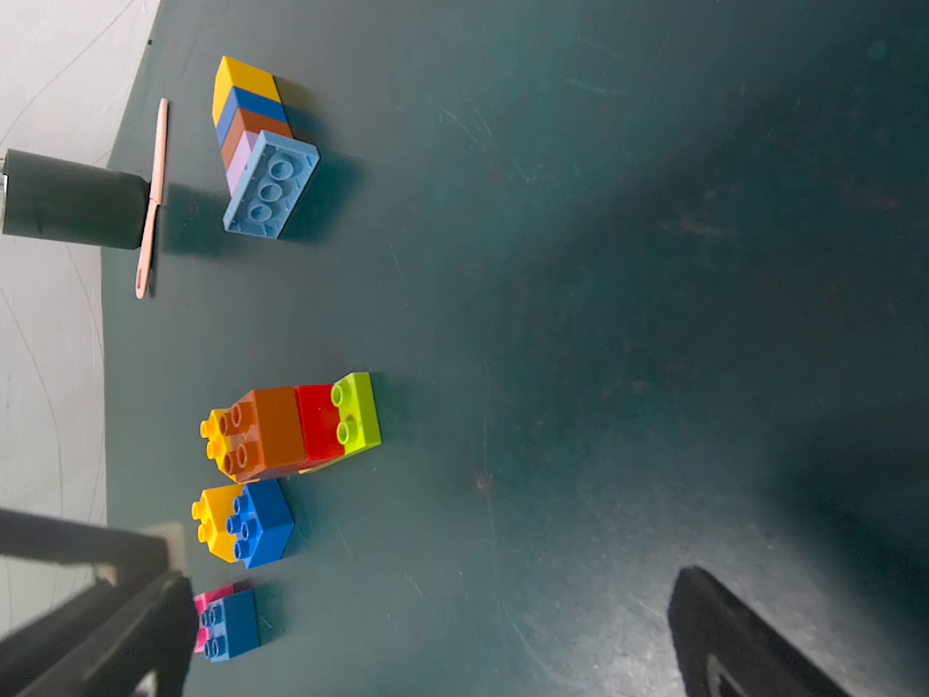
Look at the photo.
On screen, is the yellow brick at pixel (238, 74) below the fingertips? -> No
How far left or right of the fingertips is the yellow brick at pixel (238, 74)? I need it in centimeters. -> Left by 11.3 centimeters
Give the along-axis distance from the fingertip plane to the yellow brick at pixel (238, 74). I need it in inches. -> 10.6 inches
